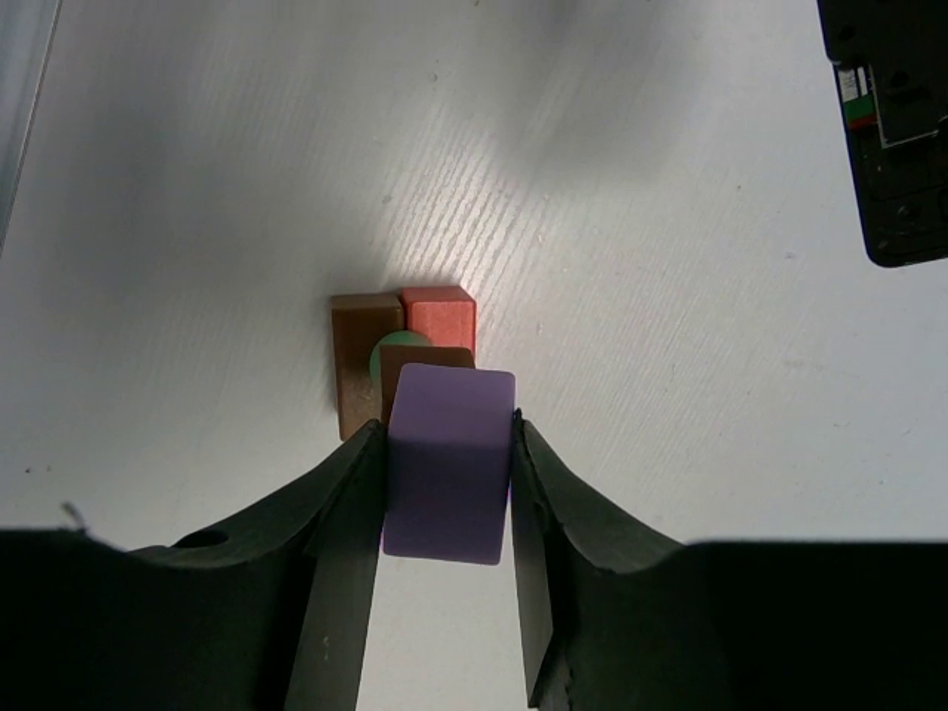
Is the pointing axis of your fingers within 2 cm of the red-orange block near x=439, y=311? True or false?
false
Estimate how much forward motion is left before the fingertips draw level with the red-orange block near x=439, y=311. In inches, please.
Close to 3.6 in.
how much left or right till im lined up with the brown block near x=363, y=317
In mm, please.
Just about 40 mm to the left.
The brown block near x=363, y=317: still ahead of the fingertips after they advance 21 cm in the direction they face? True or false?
false
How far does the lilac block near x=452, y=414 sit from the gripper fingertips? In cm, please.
I estimate 0.9 cm.
